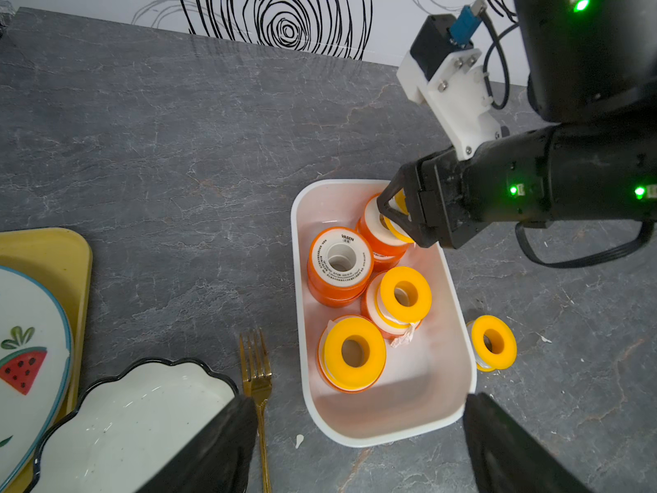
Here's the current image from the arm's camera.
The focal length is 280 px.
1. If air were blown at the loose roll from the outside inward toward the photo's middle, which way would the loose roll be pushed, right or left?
left
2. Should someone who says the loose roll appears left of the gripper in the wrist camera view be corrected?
yes
